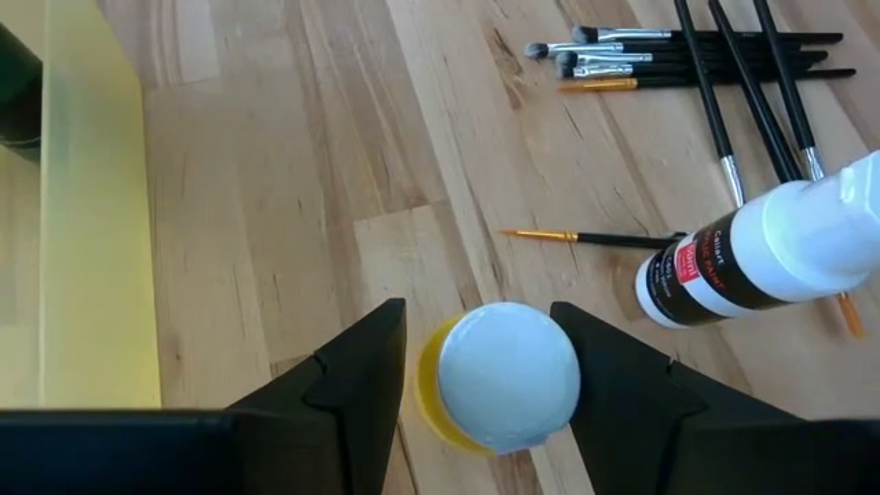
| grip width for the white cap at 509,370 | 2.6 centimeters |
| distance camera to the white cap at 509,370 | 8.2 centimeters |
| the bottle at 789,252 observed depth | 11.9 centimeters |
